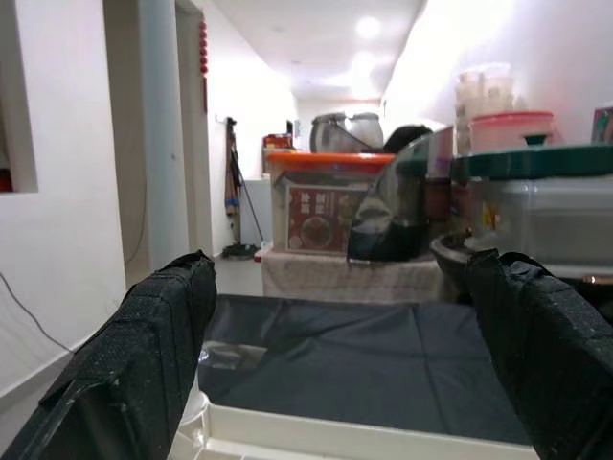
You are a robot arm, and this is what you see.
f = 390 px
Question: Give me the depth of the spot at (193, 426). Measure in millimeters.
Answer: Close to 320 millimeters.

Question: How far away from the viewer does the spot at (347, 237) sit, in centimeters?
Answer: I'd say 103.6 centimeters.

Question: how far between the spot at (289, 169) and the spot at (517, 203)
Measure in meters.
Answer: Around 0.555 meters.

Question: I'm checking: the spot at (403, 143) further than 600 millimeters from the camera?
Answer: Yes.

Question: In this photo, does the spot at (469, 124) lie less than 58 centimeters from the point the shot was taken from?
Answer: No.

